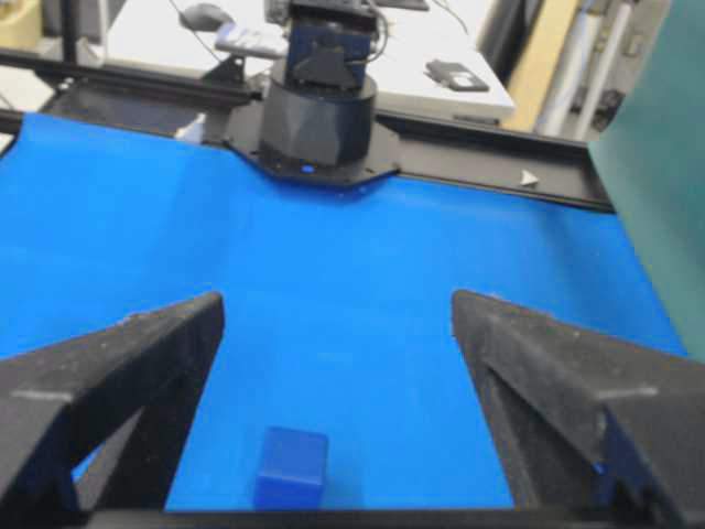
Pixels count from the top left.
[request] Point (x=594, y=34) or point (x=62, y=196), which one's closer?
[reply] point (x=62, y=196)
[request] What's the depth of point (x=668, y=89) in this frame?
[reply] 31.6 in
[request] How far from the blue block at (x=292, y=468) is point (x=668, y=89)?
[reply] 24.8 in
[request] How far does the blue block at (x=292, y=468) lie from the point of view of this shot?
[reply] 16.8 in
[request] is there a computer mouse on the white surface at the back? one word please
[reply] yes
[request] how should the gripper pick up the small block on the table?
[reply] centre the open fingers around the block, lower them on either side and close gently on its opposite faces.
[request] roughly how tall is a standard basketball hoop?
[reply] a standard basketball hoop's rim is about 3.05 metres, or 10 feet, off the ground.
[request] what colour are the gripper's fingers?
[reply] the gripper's fingers are black.
